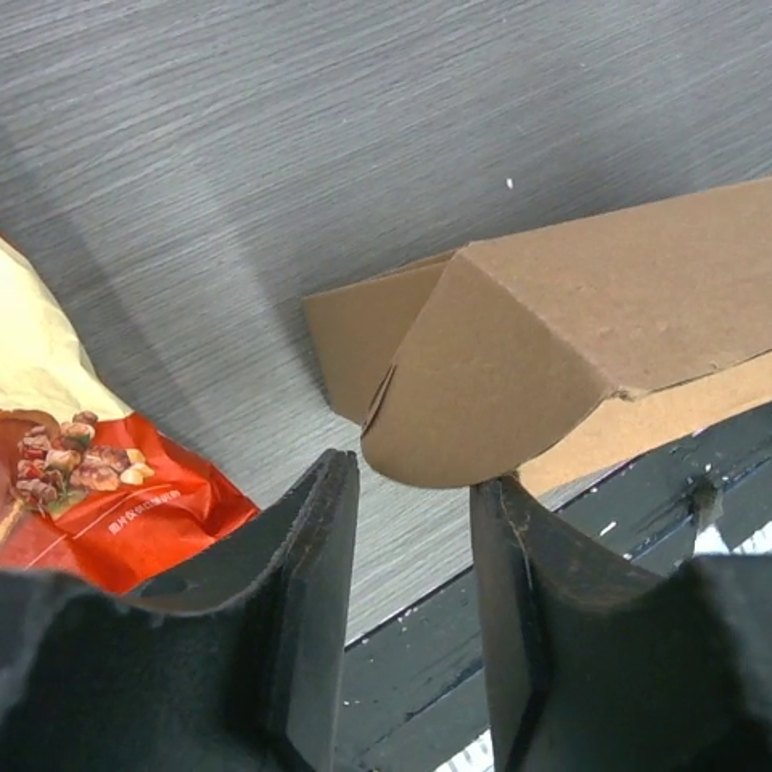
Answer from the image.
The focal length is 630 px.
How far left or right should I steer the arm to line up with the snack bag near (36, 473)? Reply in plain English. 0.153 meters left, roughly.
Is the snack bag near (36, 473) still farther away than 0.03 meters along the line the tool tip is pointing? Answer yes or no. yes
Looking at the gripper, is the cardboard near (555, 353) off to its left or its right? Reply in plain English. right
